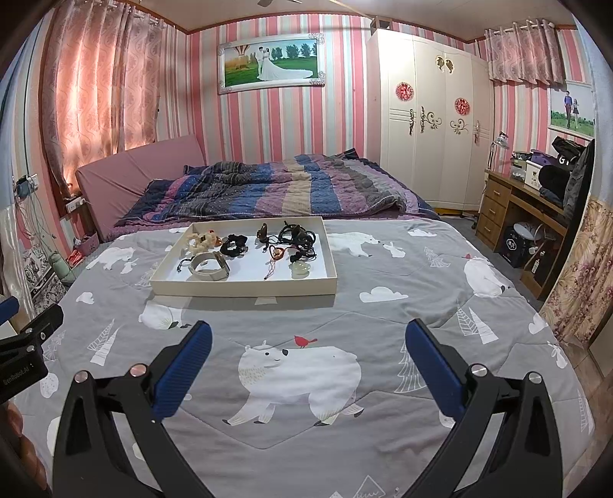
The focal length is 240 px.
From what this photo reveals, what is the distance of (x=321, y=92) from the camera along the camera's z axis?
96.77 inches

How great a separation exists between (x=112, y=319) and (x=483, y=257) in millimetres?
800

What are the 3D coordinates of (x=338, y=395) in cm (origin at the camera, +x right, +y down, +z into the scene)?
(3.5, 16.3, 22.9)

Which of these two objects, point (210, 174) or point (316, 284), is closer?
point (316, 284)

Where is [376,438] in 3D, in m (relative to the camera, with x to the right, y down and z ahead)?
(0.071, 0.192, 0.179)

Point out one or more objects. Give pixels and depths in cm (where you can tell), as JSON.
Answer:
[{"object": "wooden desk", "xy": [524, 215]}, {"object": "white wardrobe", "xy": [428, 126], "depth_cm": 209.7}]

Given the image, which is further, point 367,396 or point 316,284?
point 316,284

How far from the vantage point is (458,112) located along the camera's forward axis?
6.465 ft

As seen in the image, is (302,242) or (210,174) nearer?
(302,242)

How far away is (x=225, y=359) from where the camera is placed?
0.880ft

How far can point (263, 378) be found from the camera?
0.25 m

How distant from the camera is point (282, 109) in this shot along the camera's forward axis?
8.436 ft

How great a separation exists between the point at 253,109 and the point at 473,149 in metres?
2.81

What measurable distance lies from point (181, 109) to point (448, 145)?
3307mm

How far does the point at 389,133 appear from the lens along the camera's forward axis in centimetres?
217.8

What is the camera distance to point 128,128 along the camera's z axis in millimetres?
1432

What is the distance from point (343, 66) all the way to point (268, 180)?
1965mm

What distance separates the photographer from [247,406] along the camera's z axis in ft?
0.71
